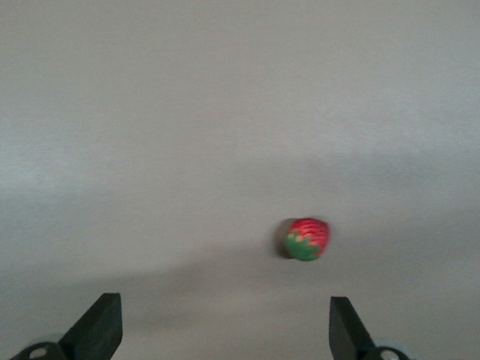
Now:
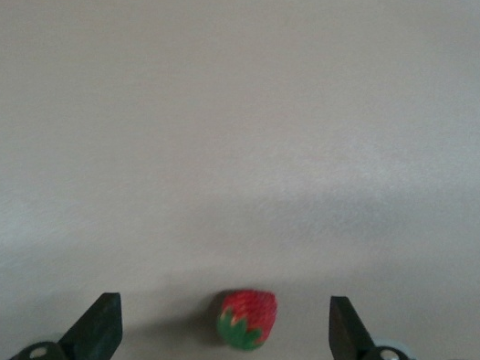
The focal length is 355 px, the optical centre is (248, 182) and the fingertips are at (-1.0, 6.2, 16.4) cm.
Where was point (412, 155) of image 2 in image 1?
[447, 118]
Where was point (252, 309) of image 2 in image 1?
[311, 232]
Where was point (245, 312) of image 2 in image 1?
[306, 233]
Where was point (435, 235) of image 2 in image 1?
[462, 186]
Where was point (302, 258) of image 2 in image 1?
[351, 198]
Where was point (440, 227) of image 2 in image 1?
[467, 180]
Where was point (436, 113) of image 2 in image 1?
[474, 82]
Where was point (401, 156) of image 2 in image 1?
[439, 119]
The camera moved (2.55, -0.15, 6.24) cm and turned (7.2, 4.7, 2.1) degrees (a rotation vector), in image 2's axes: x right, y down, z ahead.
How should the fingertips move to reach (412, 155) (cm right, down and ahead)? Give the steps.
Same point in image 1: (447, 118)
Lens distortion: small
With the camera's turn undone = (447, 118) rotated by (-7.2, -4.7, -2.1) degrees = (406, 159)
Shift in x = 406 − 412 = -6 px, too small to triangulate
Estimated depth ≈ 24.9 cm
Right of the camera = (x − centre x) × depth / focal length = (412 − 248) × 24.9 / 355 = 11.5 cm
Down from the camera = (y − centre y) × depth / focal length = (155 − 182) × 24.9 / 355 = -1.9 cm
From the fingertips = (right, down, depth) − fingertips = (11.5, -1.9, 24.9) − (-1.0, 6.2, 16.4) = (12.5, -8.1, 8.5) cm
Between the fingers? no
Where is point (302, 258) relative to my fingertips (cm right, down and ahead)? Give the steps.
Same point in image 1: (351, 198)
Lens distortion: small
With the camera's turn undone = (351, 198) rotated by (-7.2, -4.7, -2.1) degrees = (322, 239)
Shift in x = 322 − 302 = 20 px
Pixels from centre = 322 − 248 = 74 px
Depth = (focal length × move right − pixels from centre × move ahead) / shift = (355 × 2.55 − 74 × 6.24) / 20 = (905.25 − 461.76) / 20 = 443.49 / 20 = 22.2 cm
Right of the camera = (x − centre x) × depth / focal length = (302 − 248) × 22.2 / 355 = 3.4 cm
Down from the camera = (y − centre y) × depth / focal length = (258 − 182) × 22.2 / 355 = 4.8 cm
From the fingertips = (right, down, depth) − fingertips = (3.4, 4.8, 22.2) − (-1.0, 6.2, 16.4) = (4.4, -1.4, 5.8) cm
Between the fingers? no
